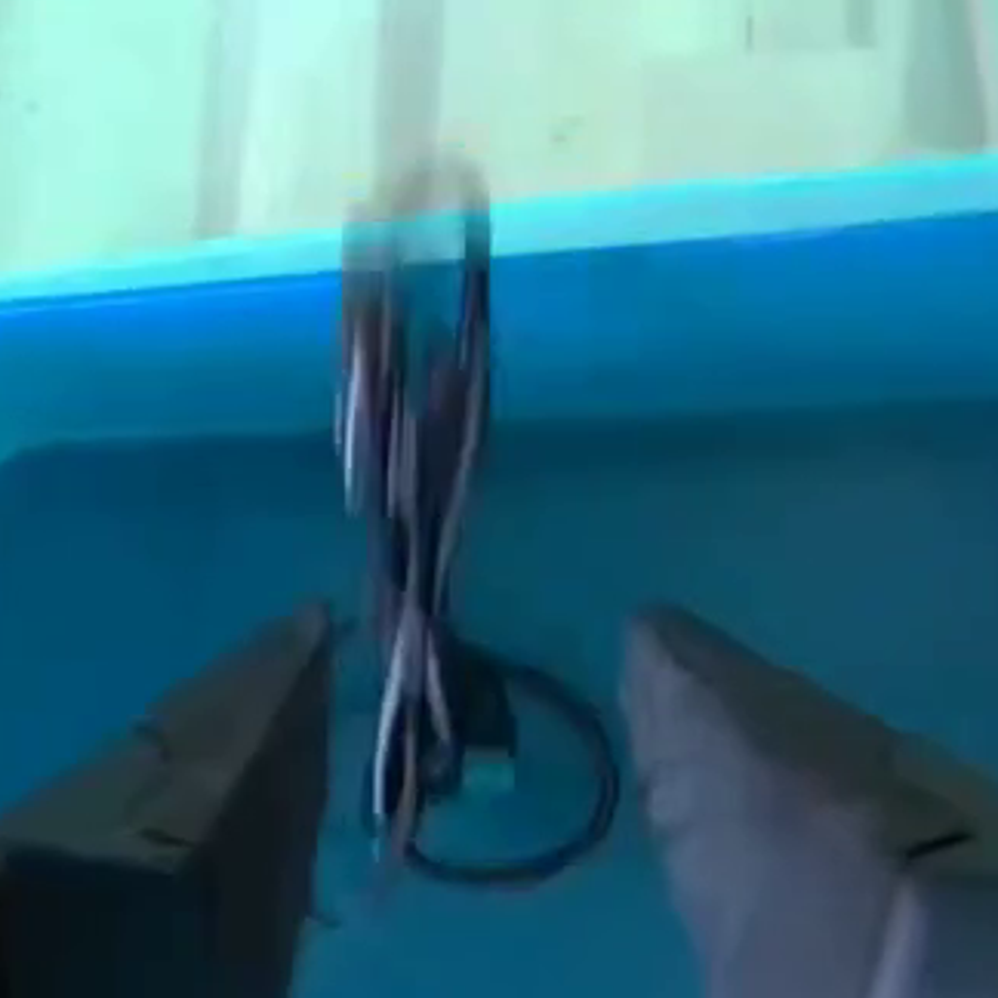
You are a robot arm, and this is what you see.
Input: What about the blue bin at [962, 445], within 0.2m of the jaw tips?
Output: Yes.
